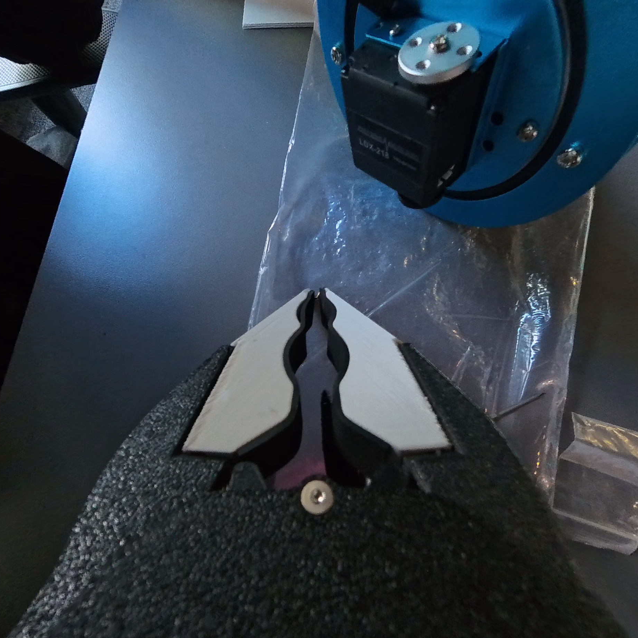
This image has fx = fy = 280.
Need to know the nearer one: the small bag at (605, 497) or the servo at (401, 132).
Answer:
the servo
Could you figure out which of the surface at (285, 454) and the surface at (489, 516) is farther away?
Answer:
the surface at (285, 454)
Please identify which of the surface at (245, 397) and the surface at (345, 255) is nearest the camera.
Answer:
the surface at (245, 397)
Which is closer to where the photo was taken from, the surface at (535, 128) or the surface at (119, 312)?
Answer:
the surface at (535, 128)
Give me the depth of the surface at (307, 359). No need to be exact.
Answer:
150 millimeters
The small bag at (605, 497) to the surface at (535, 128), how far? No need to be exact.
Answer:
169 millimeters
